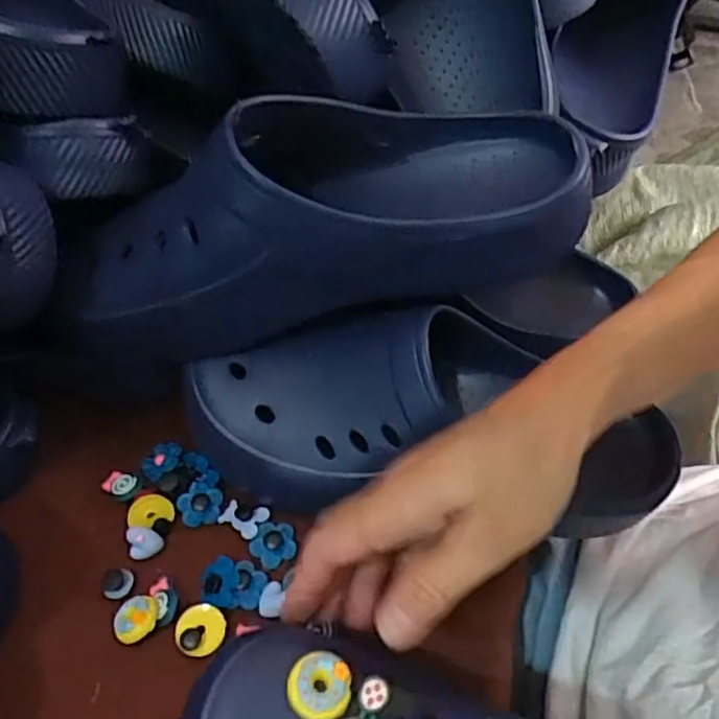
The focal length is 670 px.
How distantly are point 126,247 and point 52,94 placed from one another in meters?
0.080

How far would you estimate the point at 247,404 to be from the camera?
36.0cm

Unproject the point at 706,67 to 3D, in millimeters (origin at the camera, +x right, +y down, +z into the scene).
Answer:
(910, -765, 1749)

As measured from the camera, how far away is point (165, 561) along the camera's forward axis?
36.4cm

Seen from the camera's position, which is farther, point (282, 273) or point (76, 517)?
point (76, 517)

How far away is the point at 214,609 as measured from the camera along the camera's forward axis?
341 millimetres

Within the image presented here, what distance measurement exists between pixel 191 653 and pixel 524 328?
0.827 ft

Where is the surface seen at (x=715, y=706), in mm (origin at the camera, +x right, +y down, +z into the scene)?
(173, 169, 325)

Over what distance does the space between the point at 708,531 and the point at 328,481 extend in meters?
0.238

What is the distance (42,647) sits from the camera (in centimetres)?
33.9

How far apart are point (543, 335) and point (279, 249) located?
0.173 metres

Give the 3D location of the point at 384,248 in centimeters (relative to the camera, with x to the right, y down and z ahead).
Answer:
(1.1, -5.2, 31.0)

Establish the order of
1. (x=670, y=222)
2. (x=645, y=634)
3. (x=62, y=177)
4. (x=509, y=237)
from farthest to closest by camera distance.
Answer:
(x=670, y=222) > (x=645, y=634) > (x=62, y=177) > (x=509, y=237)

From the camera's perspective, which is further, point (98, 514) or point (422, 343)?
point (98, 514)

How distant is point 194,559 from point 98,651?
6.3 cm

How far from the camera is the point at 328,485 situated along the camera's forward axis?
1.152 feet

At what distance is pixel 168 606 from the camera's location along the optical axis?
0.341 meters

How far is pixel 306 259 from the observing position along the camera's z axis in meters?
0.312

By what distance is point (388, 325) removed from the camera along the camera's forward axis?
348 millimetres

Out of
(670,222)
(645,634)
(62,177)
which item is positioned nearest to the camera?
(62,177)

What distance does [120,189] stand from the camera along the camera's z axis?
0.364 metres

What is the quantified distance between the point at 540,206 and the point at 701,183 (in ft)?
2.239

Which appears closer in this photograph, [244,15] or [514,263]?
[514,263]
